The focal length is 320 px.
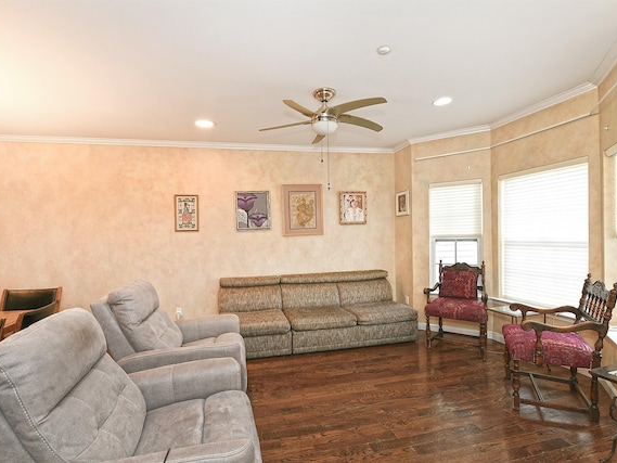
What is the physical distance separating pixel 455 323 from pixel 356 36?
3.75 m

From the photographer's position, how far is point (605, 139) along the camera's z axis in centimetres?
272

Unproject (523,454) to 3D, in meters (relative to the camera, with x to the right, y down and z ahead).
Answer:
(1.36, 1.41, 2.00)

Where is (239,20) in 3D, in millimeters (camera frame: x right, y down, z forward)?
(-413, -1263, 1940)

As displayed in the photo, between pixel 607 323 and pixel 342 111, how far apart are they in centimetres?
249

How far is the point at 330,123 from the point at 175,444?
2213mm

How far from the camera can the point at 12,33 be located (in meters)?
2.06

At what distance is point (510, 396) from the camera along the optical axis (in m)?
2.68

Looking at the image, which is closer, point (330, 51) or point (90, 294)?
point (330, 51)

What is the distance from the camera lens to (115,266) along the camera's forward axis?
4.24 metres

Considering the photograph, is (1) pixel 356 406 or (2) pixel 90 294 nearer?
(1) pixel 356 406

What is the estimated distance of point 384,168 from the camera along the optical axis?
5025 millimetres

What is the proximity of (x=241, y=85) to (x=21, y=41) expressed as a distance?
144 centimetres

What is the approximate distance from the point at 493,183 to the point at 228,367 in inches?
147

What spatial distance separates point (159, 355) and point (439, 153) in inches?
157

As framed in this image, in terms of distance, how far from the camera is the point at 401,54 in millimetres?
2327

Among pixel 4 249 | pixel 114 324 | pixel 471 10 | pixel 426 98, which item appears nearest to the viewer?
pixel 471 10

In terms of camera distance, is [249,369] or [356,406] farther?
[249,369]

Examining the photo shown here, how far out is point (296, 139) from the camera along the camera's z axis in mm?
4361

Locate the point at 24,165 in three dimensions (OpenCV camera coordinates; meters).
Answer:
(-3.47, -0.81, 4.04)

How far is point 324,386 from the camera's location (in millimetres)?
3008

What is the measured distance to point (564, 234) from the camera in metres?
3.23

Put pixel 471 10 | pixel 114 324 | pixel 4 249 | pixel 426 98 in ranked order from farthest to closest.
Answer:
pixel 4 249, pixel 426 98, pixel 114 324, pixel 471 10
